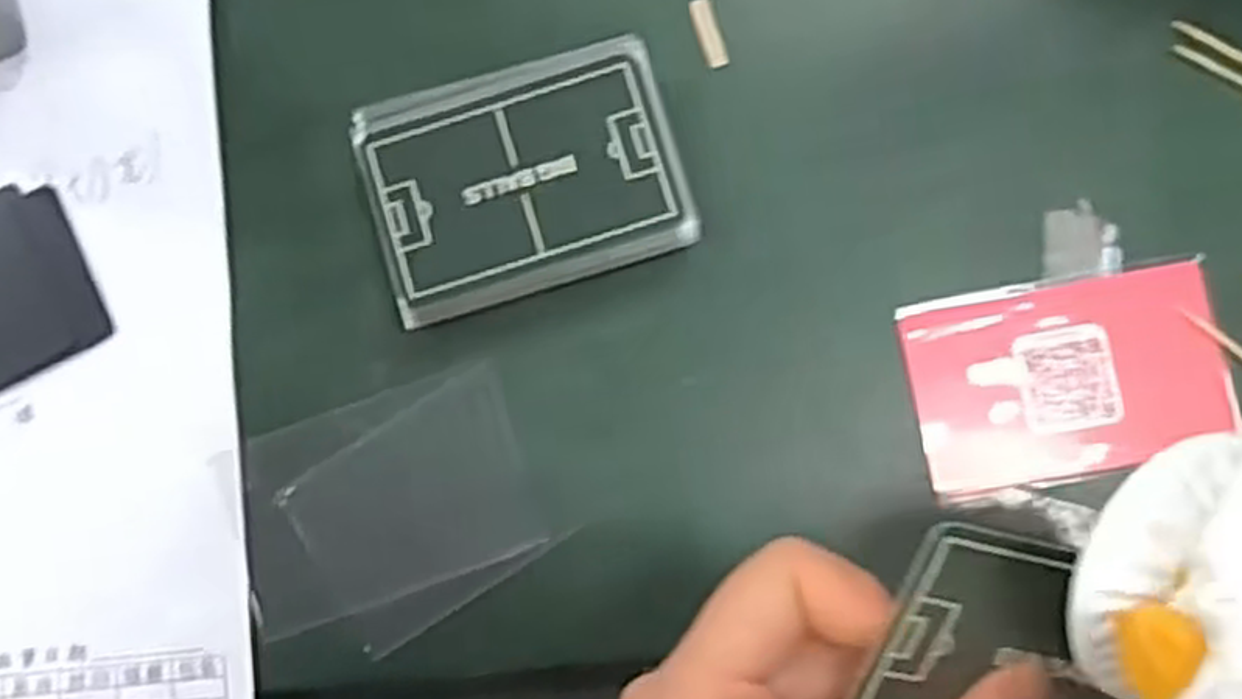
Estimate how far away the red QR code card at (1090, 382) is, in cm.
32.3
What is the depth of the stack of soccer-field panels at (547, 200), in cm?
33.3
